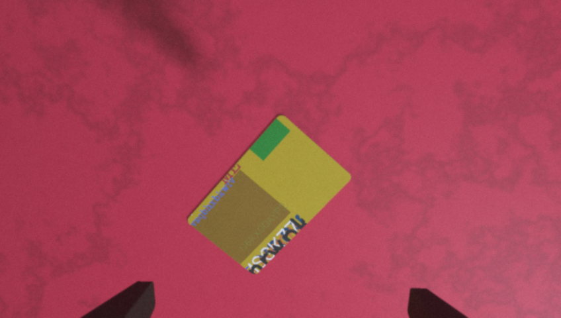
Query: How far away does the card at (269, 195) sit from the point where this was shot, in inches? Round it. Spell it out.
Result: eight inches
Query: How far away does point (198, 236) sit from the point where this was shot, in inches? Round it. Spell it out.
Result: eight inches
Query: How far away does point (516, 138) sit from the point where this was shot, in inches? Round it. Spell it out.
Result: seven inches
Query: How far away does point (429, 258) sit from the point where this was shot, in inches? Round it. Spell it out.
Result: eight inches
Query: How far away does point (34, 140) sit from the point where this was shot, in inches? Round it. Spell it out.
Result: eight inches
